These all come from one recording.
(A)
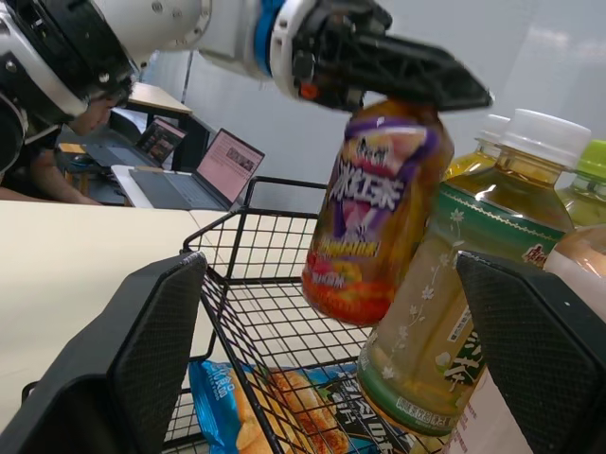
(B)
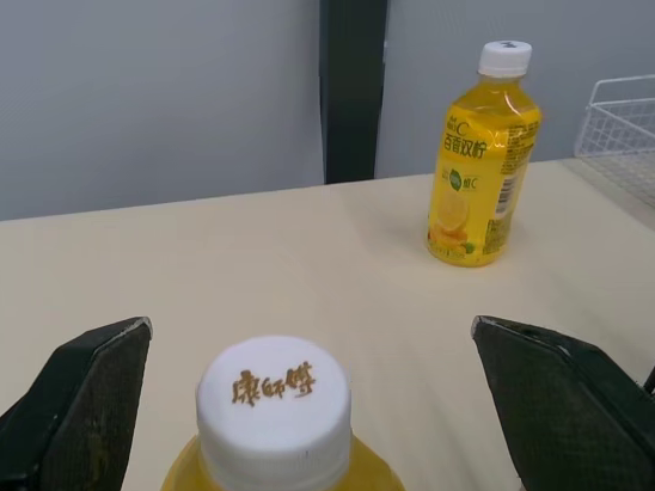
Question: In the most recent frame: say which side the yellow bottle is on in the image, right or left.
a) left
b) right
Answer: b)

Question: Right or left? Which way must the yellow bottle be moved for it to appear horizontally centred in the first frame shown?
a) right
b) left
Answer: b)

